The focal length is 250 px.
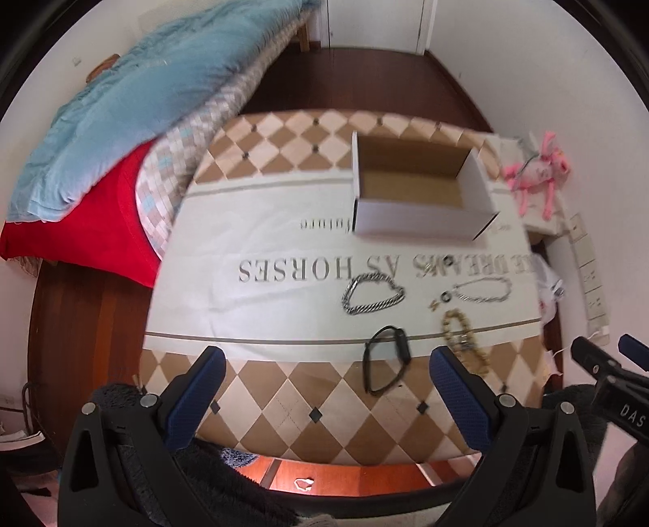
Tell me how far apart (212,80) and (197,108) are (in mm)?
79

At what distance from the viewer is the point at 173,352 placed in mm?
269

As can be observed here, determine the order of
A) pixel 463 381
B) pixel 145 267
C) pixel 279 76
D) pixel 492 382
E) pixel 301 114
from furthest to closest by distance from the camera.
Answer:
1. pixel 279 76
2. pixel 145 267
3. pixel 301 114
4. pixel 492 382
5. pixel 463 381

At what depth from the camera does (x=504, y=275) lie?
29.0 centimetres

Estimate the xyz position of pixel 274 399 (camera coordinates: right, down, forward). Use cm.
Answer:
(-5.7, 14.0, 25.0)

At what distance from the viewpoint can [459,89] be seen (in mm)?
1142

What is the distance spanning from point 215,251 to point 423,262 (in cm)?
27.7

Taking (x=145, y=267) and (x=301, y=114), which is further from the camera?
(x=145, y=267)

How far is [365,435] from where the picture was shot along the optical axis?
23.2 cm

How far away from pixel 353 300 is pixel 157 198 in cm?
37.9

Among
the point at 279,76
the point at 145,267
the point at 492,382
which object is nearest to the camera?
the point at 492,382

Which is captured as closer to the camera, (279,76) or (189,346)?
(189,346)

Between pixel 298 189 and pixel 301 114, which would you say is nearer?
pixel 298 189

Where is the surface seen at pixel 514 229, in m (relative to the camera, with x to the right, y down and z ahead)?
(0.308, -0.074, 0.315)

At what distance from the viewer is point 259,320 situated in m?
0.283

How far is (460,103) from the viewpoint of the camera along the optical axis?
45.71 inches

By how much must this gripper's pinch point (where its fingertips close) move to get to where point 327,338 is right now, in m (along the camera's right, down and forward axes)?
(0.002, 0.036, 0.143)

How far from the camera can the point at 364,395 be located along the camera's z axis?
0.816ft

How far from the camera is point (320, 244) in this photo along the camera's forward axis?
31.5 cm

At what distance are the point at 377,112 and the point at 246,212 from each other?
3.763ft

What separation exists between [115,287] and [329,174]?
104.6 cm

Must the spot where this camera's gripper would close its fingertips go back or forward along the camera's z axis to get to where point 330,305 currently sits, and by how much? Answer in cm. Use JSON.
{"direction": "forward", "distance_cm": 15.6}

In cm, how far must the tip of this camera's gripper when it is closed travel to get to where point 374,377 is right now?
15.7

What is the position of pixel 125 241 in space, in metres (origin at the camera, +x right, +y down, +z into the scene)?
(-0.431, -0.073, 0.403)

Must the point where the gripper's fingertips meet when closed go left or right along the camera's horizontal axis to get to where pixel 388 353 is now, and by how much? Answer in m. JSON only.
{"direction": "right", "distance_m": 0.071}

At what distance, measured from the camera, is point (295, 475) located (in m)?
0.555

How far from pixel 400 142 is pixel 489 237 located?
0.192 meters
